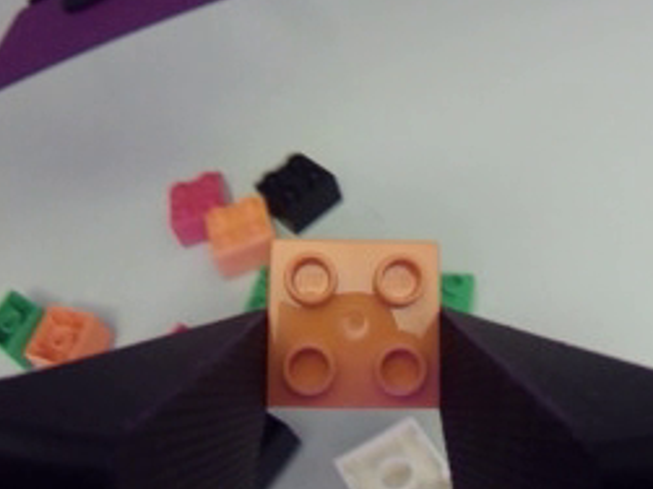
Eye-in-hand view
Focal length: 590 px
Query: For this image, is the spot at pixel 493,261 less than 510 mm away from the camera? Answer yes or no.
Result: yes
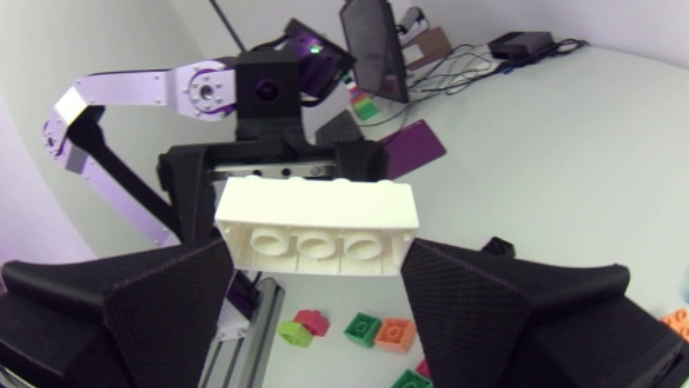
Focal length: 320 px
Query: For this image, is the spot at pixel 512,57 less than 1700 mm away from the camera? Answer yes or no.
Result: yes
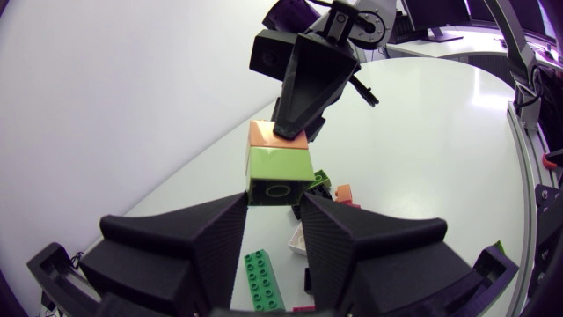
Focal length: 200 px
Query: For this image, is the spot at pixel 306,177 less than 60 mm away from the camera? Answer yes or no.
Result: no
